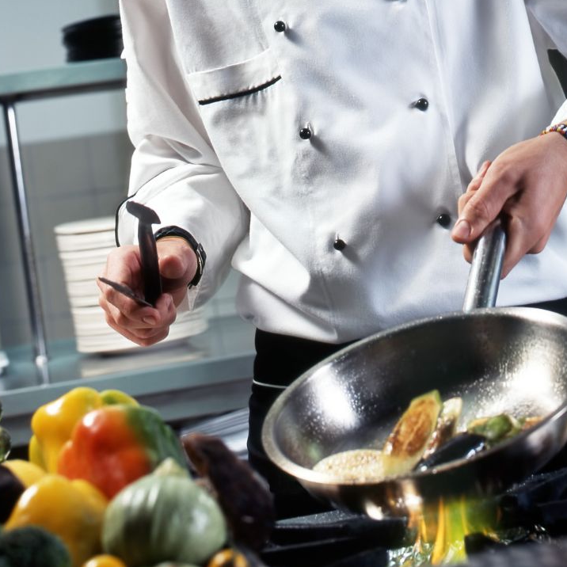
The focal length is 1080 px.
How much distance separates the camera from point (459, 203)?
966 mm

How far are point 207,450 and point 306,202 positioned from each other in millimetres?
642

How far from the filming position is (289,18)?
4.21ft

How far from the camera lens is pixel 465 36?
4.10ft

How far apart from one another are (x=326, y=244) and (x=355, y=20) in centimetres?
26

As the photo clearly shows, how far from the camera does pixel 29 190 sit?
11.1 feet

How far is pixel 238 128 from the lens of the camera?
1350mm

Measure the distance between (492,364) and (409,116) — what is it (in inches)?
15.8

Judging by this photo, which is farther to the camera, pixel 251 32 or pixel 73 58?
pixel 73 58

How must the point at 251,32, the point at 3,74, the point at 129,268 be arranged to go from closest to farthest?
the point at 129,268
the point at 251,32
the point at 3,74

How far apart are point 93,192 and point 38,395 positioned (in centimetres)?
129

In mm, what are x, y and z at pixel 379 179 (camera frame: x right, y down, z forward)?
(109, -118, 1228)

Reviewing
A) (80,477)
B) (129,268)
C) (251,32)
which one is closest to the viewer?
(80,477)

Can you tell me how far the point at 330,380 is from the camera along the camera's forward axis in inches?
36.9

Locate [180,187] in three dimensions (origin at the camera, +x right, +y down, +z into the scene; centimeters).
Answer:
(-13, -12, 137)

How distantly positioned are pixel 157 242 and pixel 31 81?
4.12 ft

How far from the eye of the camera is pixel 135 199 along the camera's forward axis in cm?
140

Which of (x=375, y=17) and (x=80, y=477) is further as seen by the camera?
(x=375, y=17)

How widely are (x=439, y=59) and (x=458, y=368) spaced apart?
45 cm

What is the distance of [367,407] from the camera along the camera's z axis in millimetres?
939

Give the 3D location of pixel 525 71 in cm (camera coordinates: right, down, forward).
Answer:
(27, -24, 122)

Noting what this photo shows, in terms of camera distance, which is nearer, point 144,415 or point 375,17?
point 144,415

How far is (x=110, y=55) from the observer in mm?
2459
